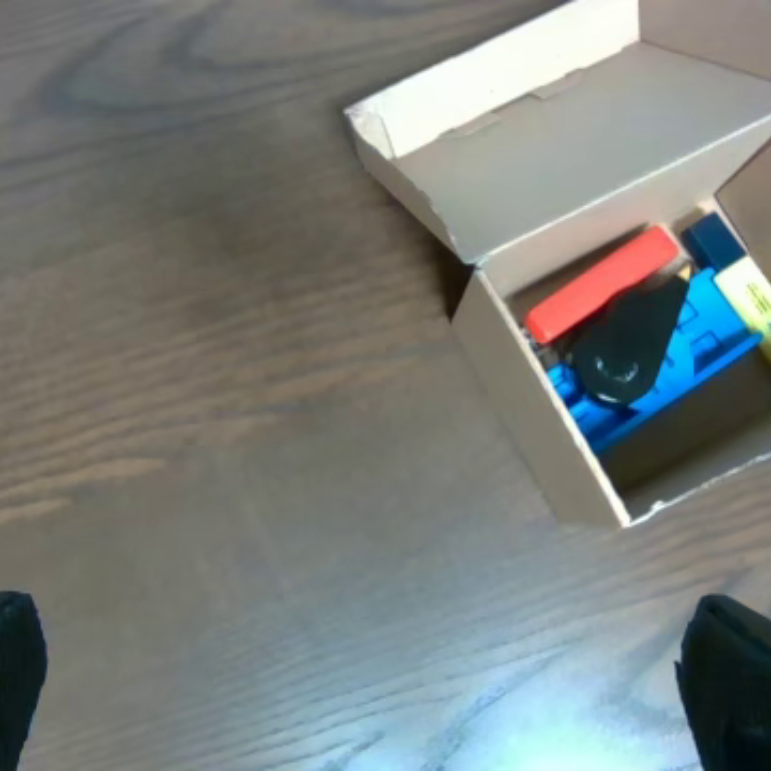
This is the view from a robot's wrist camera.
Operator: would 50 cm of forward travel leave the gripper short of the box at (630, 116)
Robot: No
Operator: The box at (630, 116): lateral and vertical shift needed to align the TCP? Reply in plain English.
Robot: The planar move that aligns the end effector with the box at (630, 116) is 14.9 cm right and 3.8 cm up.
